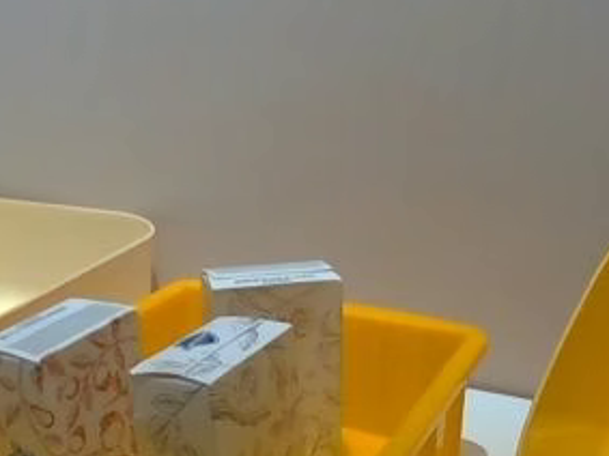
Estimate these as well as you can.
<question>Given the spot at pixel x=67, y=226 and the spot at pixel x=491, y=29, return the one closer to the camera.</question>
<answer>The spot at pixel x=491, y=29 is the nearer one.</answer>
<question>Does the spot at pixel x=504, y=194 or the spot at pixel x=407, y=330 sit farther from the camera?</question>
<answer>Probably the spot at pixel x=504, y=194.</answer>
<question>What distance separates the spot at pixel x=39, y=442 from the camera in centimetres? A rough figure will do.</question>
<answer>About 30cm.</answer>
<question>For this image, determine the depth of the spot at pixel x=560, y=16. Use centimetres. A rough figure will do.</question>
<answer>Close to 45cm.</answer>
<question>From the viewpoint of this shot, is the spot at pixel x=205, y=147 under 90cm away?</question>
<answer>Yes</answer>
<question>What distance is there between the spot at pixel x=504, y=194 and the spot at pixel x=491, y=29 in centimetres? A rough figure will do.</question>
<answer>About 9cm apart.</answer>
